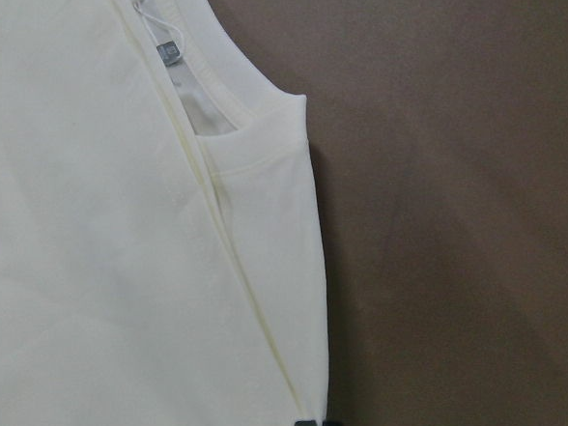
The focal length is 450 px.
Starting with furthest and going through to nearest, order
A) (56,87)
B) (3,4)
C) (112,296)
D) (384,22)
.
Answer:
1. (3,4)
2. (56,87)
3. (112,296)
4. (384,22)

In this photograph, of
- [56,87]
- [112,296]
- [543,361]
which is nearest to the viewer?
[543,361]

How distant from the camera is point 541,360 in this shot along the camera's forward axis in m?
0.190

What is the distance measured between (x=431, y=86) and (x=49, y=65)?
0.750ft

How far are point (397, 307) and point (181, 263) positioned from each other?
111 millimetres

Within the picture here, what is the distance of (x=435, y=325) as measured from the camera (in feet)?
0.665

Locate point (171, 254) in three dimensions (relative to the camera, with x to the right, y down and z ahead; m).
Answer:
(-0.060, 0.022, 0.237)

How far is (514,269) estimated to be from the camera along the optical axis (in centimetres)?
19.6

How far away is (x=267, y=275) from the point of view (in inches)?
8.53

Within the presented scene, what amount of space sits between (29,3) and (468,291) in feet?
1.036

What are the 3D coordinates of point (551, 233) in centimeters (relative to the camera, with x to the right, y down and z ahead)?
(11.6, 0.9, 19.4)

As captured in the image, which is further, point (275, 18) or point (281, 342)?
point (275, 18)

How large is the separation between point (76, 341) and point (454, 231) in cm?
20.9

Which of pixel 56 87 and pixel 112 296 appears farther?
pixel 56 87

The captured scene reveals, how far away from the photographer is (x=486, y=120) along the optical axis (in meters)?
0.206

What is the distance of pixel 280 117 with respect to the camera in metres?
0.231

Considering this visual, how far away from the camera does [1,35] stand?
0.293m

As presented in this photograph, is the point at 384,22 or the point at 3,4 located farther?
the point at 3,4

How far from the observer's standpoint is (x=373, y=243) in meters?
0.214

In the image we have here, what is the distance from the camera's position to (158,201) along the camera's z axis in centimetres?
24.3

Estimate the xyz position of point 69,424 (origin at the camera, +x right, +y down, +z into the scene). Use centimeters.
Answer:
(-11.8, 11.7, 24.6)
